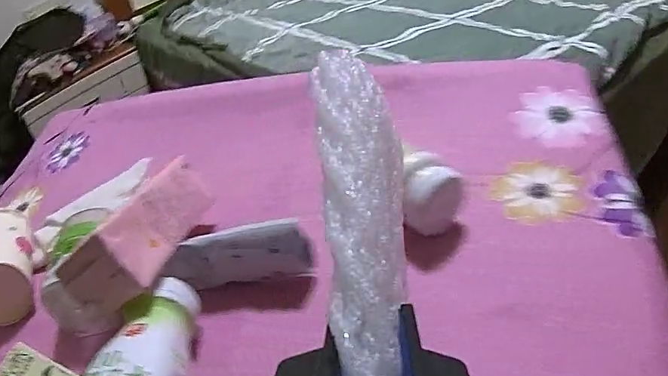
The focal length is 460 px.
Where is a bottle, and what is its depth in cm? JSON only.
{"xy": [434, 192], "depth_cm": 25.8}
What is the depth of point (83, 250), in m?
0.20
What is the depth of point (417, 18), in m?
1.15
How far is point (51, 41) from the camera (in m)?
1.55
